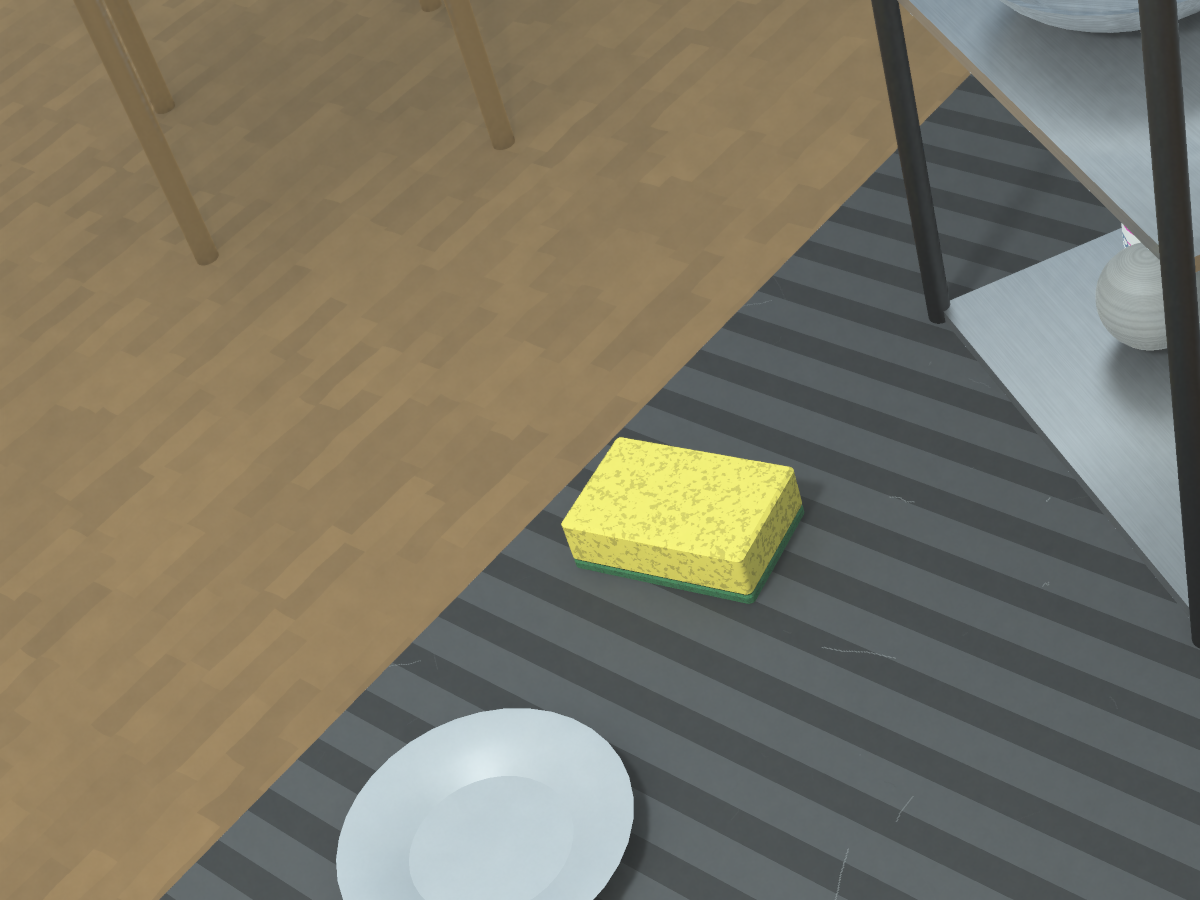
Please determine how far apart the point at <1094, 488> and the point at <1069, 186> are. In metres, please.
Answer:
Around 0.261 m.
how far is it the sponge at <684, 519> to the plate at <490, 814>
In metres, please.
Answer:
My estimate is 0.181 m.
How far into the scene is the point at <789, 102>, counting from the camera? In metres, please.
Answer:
About 2.450 m from the camera.
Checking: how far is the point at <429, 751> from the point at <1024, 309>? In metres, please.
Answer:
Estimated: 0.411 m.
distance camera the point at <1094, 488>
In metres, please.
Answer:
Somewhere near 1.049 m.
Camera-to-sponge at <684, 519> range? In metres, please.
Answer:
1.067 m from the camera.
